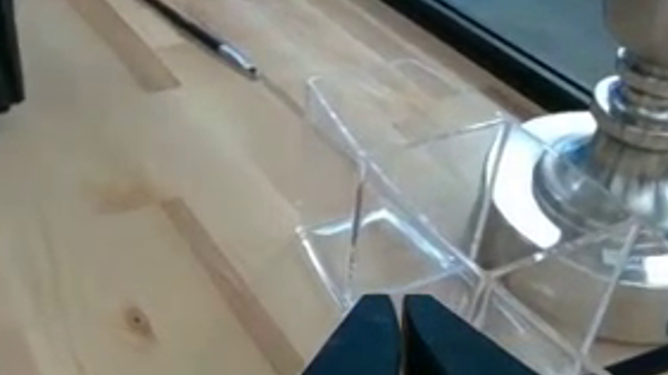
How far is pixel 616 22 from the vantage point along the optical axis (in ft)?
0.955

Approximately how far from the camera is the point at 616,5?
28.7 cm

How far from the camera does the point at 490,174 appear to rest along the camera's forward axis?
35.5cm

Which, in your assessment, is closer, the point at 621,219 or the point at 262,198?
the point at 621,219

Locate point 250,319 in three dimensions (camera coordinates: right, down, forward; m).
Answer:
(-0.034, 0.054, 0.315)

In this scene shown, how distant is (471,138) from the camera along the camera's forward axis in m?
0.435

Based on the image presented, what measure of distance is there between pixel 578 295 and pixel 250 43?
28.7 cm

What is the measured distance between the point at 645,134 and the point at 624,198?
0.028 meters

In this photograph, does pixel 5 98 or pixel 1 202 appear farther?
pixel 5 98

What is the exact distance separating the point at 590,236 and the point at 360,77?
0.212 m

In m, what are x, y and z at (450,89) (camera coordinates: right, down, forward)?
(0.073, -0.061, 0.482)

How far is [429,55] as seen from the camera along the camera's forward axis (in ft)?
1.703

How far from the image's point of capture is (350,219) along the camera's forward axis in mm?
371

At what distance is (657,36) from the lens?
0.282 m

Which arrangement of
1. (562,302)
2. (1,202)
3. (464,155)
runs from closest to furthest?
(562,302), (1,202), (464,155)

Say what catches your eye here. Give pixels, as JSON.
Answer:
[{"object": "clear holder", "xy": [443, 233]}]

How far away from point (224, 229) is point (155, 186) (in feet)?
0.154

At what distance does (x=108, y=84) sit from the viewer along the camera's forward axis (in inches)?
17.78
